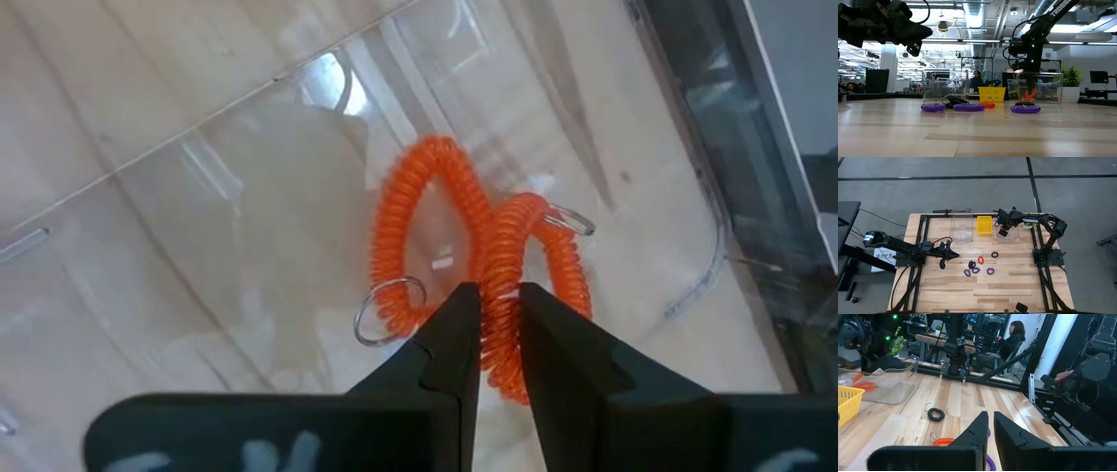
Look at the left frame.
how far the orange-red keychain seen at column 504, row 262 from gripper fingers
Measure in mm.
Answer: 8 mm
